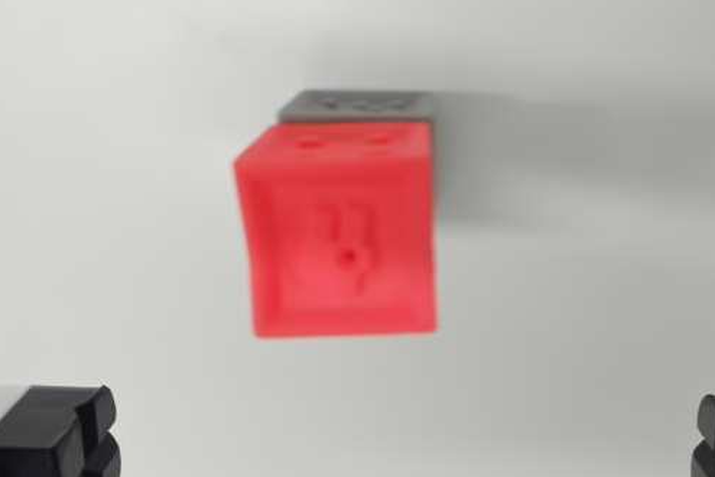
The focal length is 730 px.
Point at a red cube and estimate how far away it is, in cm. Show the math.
Location: (334, 194)
Edge pixels: (246, 231), (432, 226)
Apparent size = √((432 - 246)² + (231 - 226)²) = 186 px
Actual size ≈ 5.2 cm
Depth = focal length · actual size / apparent size = 730 · 5.2 / 186 = 20.4 cm
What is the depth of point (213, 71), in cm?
30.0
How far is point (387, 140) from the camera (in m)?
0.229
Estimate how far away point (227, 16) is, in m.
0.294
